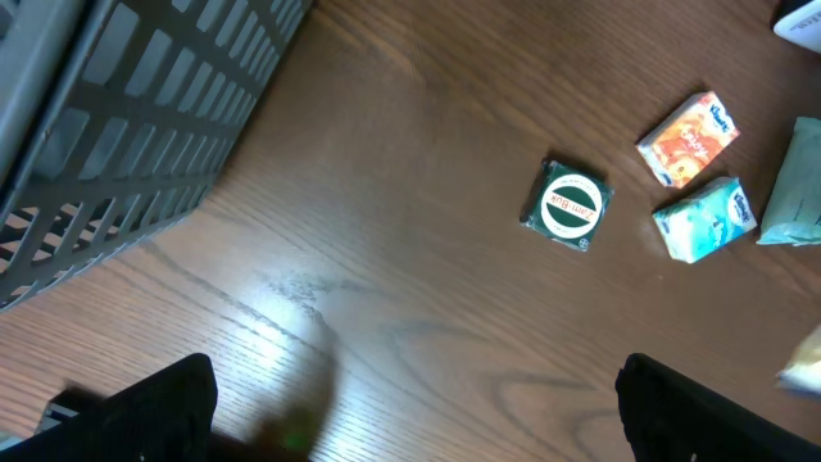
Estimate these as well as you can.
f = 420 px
How wide must the gripper open to fit around the round label near <571, 199>? Tell me briefly.
About 5.3 centimetres.
Which has more distance from the camera: the round label near <571, 199> or the grey basket? Tell me briefly.
The round label, it's more distant.
